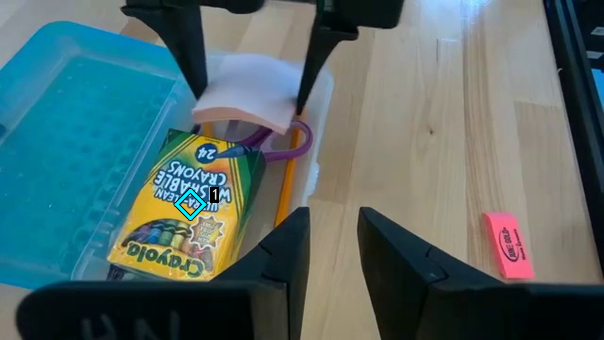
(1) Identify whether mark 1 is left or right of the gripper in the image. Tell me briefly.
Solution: Easy: left.
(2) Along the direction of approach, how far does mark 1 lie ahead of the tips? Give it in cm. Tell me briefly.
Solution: Approx. 8.1 centimeters.
